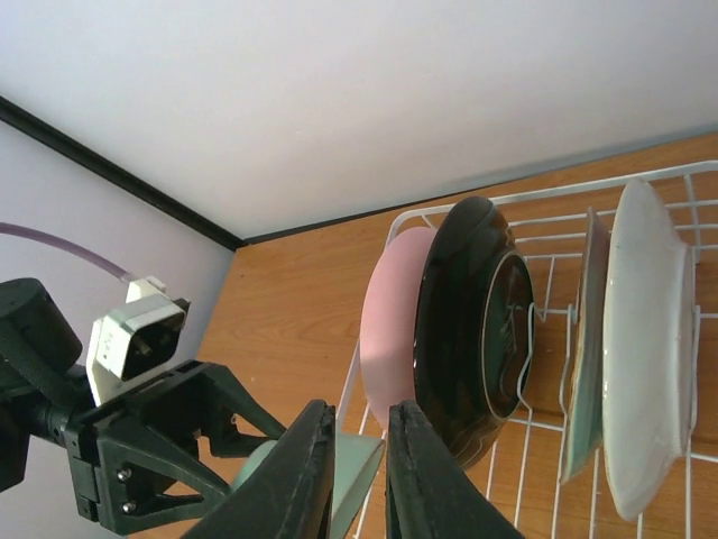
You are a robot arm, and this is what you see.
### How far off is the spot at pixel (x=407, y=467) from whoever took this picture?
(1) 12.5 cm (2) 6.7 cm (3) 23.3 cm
2

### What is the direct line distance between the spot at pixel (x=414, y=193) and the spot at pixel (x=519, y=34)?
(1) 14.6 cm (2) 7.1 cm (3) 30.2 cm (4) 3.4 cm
3

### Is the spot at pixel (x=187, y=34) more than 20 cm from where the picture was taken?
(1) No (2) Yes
2

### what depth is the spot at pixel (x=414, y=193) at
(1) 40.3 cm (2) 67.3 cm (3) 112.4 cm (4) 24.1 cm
2

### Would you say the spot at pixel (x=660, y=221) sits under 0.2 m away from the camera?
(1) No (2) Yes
1

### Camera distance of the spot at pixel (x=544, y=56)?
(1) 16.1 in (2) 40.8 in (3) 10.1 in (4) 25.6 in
1

